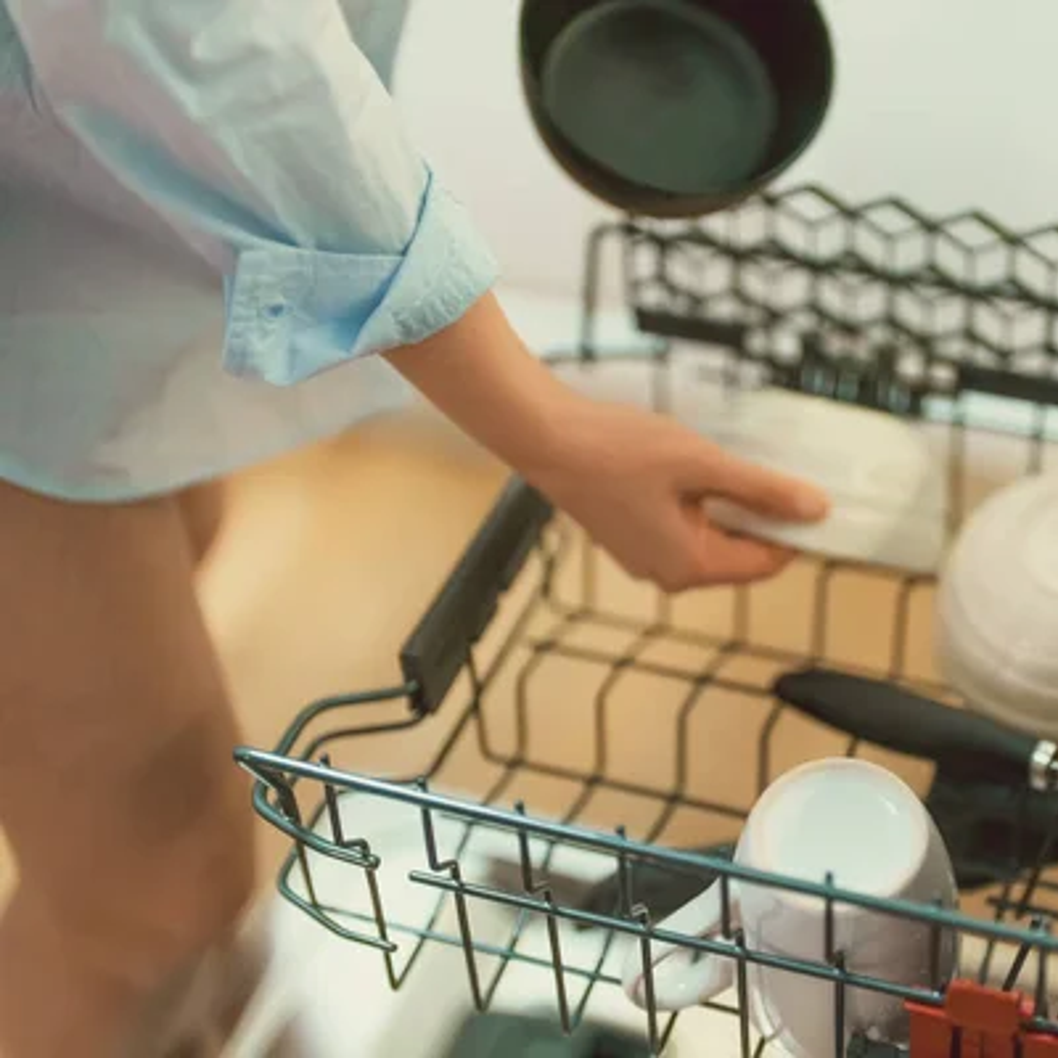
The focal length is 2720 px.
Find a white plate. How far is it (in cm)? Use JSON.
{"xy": [847, 472], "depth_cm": 145.1}
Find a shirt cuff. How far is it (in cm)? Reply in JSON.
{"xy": [353, 297], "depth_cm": 113.3}
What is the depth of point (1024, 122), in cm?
166.3
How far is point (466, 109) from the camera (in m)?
1.804
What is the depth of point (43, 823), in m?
1.323
